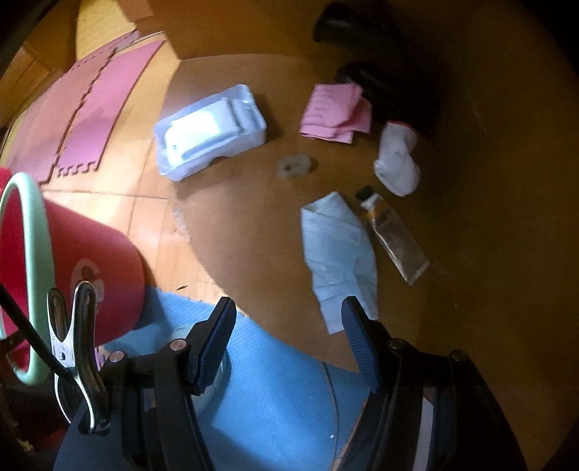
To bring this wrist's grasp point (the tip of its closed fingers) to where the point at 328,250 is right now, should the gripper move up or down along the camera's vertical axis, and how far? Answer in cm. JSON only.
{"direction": "up", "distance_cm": 2.8}

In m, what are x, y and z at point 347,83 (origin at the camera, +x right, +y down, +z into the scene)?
(0.069, -0.190, 0.210)

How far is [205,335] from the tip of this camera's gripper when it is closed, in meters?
0.061

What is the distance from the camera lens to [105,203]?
34.7 cm

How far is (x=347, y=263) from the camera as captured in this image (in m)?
0.199

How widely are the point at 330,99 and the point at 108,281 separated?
340mm

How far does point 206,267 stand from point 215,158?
0.121 meters

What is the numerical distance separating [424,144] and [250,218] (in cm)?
23.2

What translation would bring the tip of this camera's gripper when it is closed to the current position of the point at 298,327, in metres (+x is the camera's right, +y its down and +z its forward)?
(0.007, 0.053, 0.090)

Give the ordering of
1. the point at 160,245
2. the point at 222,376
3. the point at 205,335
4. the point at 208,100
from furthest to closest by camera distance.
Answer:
1. the point at 160,245
2. the point at 222,376
3. the point at 208,100
4. the point at 205,335

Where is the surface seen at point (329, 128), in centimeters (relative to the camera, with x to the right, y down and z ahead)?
(4.0, -11.7, 20.5)

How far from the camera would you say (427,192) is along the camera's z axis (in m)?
0.218

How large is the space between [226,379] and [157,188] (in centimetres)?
36.1

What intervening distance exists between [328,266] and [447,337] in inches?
5.88

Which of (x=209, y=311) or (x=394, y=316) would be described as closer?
(x=394, y=316)

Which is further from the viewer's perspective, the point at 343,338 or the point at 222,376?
the point at 222,376

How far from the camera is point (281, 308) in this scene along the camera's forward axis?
0.722 ft

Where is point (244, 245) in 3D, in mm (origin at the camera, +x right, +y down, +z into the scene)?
(-47, 4, 222)

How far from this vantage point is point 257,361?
1.067 feet

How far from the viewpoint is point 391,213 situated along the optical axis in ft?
0.689

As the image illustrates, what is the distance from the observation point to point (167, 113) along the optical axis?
228 millimetres

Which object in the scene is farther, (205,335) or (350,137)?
(350,137)

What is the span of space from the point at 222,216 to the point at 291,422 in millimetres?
393

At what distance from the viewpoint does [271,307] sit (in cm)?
22.0

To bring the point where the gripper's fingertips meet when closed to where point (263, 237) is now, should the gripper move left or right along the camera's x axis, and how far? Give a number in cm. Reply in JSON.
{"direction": "left", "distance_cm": 2.9}

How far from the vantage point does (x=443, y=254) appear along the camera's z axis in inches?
8.10

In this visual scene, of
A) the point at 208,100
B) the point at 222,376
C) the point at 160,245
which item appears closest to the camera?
the point at 208,100
